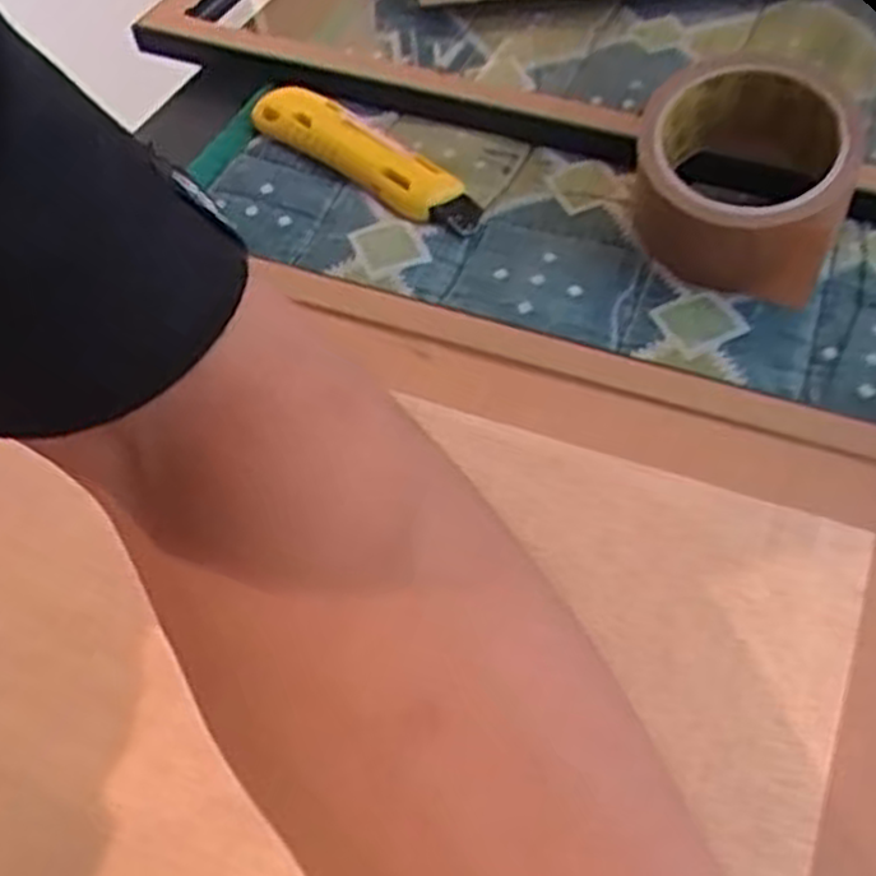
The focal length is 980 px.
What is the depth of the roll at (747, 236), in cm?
43.2
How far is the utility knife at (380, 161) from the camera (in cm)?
49.4
